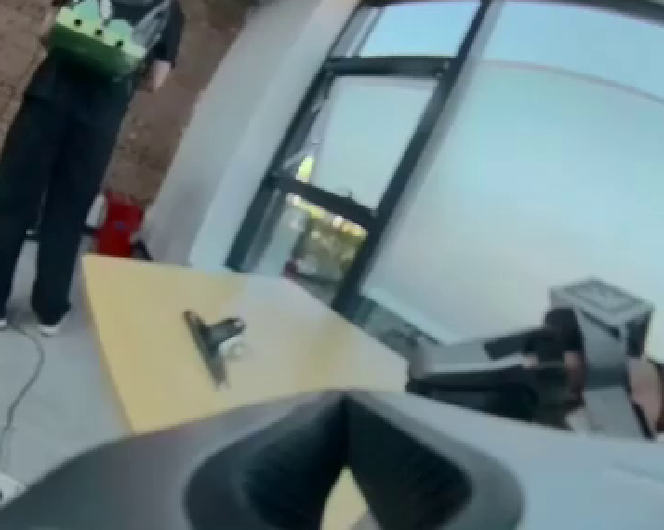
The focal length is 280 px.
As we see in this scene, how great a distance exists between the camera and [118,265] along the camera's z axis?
1.700 feet

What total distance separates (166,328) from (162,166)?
8.449 ft

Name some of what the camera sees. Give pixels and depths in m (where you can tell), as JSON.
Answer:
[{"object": "clip", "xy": [212, 331], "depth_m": 0.440}, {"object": "person", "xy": [86, 127]}]

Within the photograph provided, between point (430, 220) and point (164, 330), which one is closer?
point (164, 330)

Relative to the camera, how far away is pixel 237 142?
64.18 inches

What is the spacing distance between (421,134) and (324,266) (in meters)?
0.921

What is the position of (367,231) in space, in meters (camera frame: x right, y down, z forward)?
(0.163, -0.155, 1.280)

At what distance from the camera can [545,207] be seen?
3.104 feet

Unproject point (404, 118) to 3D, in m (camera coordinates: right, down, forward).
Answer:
(0.400, -0.814, 1.406)

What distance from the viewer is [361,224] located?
136.9 cm

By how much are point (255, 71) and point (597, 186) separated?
2.137 metres

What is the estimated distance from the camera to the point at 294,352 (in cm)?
54.4

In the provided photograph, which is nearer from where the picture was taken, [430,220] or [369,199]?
[430,220]

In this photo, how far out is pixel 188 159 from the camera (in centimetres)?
212.0

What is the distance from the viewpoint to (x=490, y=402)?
0.162m

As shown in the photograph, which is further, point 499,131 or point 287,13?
point 287,13

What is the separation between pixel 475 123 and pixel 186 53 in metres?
2.510

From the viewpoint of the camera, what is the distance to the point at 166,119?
7.176 feet
